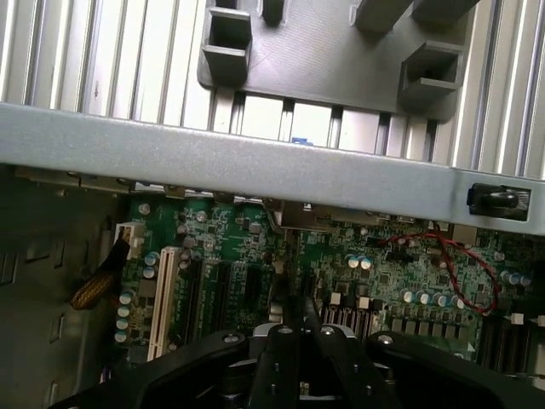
**Question:** Report the depth value at point column 199, row 112.
[a] 10.5 inches [b] 3.7 inches [c] 6.2 inches [d] 17.7 inches
**Answer:** [a] 10.5 inches

**Question:** Tell me if point column 281, row 50 is nearer to the camera than 5.9 inches.
[a] Yes [b] No
**Answer:** [b] No

**Question:** What's nearer the camera in this picture, point column 37, row 366 or point column 455, row 360?
[a] point column 455, row 360 [b] point column 37, row 366
**Answer:** [a] point column 455, row 360

